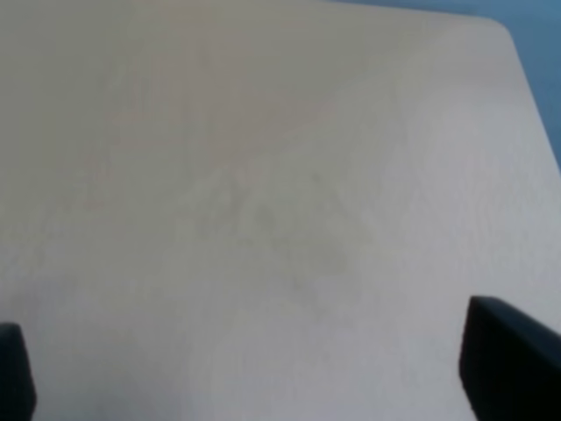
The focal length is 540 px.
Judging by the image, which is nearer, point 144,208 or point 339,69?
point 144,208

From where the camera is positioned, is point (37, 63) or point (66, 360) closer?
point (66, 360)

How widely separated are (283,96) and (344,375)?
272 mm

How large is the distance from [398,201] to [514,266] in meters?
0.10

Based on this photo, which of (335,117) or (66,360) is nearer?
(66,360)

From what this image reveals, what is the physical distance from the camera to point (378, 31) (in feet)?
1.91

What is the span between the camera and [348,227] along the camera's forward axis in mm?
438

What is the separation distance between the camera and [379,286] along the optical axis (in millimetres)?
410

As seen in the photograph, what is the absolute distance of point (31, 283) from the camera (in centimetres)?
38.9

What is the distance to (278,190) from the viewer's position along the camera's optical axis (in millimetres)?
453

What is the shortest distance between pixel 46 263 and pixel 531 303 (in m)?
0.36

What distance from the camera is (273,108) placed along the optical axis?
507mm

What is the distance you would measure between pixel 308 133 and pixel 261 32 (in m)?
0.15

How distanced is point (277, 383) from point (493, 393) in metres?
0.27

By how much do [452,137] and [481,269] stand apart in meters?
0.14

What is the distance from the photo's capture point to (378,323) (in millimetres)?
393

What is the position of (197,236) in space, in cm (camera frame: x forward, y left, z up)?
(42.3, 6.9, -1.1)

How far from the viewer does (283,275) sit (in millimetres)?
409

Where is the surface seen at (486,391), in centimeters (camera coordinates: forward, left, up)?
(11.3, -4.2, -3.5)

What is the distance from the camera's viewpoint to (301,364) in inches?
14.62

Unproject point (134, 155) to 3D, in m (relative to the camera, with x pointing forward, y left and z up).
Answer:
(0.463, 0.130, 0.057)
